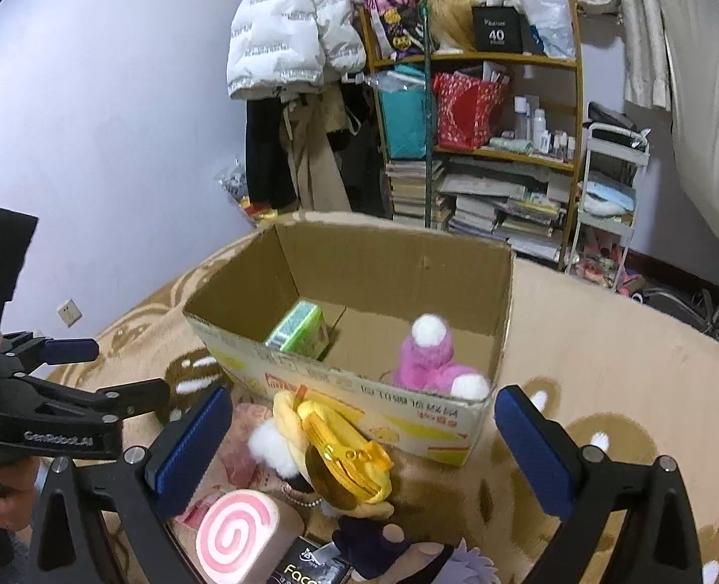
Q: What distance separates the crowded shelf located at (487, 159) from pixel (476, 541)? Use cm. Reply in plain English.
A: Approximately 104 centimetres.
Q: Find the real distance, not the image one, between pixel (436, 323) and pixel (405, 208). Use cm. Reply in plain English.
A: I get 104 centimetres.
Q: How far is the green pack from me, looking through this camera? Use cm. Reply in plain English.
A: Approximately 27 centimetres.
